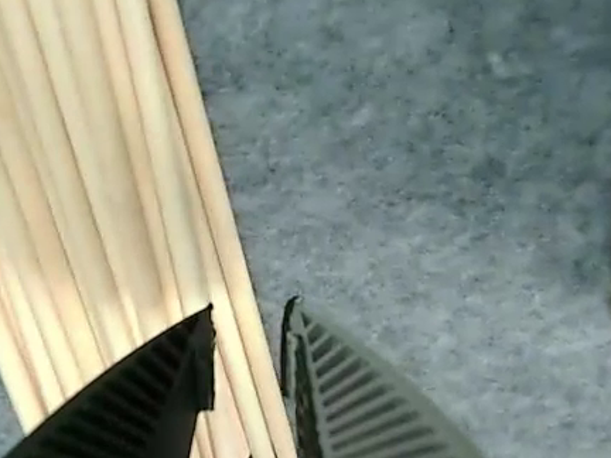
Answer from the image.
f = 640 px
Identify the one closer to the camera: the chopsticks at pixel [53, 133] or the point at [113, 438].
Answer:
The point at [113, 438]
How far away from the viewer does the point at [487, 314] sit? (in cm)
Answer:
15.1 centimetres
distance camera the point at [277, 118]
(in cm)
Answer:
13.0 centimetres
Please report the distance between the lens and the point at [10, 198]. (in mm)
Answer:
126 millimetres
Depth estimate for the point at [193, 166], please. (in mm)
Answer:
127 millimetres
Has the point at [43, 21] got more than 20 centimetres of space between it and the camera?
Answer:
No
